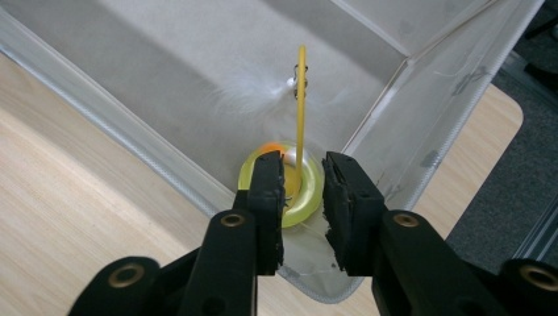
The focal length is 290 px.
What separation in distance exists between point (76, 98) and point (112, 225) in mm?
229

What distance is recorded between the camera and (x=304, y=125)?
0.34 metres

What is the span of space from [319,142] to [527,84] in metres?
1.10

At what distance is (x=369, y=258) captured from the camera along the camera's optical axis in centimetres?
8.2

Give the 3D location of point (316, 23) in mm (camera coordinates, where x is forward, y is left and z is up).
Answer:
(356, -47, 168)

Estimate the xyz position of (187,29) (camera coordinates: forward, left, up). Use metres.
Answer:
(0.350, 0.112, 0.157)

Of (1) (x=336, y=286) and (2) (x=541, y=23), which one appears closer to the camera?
(1) (x=336, y=286)

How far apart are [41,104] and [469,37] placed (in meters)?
0.45

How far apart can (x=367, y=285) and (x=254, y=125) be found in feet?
0.75

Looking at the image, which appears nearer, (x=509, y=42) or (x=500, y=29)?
(x=509, y=42)

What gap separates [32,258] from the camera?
321 millimetres

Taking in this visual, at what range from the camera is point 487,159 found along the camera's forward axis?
352 mm

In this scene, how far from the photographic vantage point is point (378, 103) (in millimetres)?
349

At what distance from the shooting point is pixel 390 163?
20.5 centimetres

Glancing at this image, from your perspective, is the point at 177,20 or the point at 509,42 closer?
the point at 509,42

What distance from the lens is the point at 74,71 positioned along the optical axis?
0.33 m

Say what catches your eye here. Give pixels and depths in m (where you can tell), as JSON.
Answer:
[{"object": "thin yellow strip", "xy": [300, 107]}, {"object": "bin", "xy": [163, 86], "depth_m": 0.342}, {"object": "yellow-green ring", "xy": [303, 194]}]

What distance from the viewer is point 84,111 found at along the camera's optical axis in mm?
143
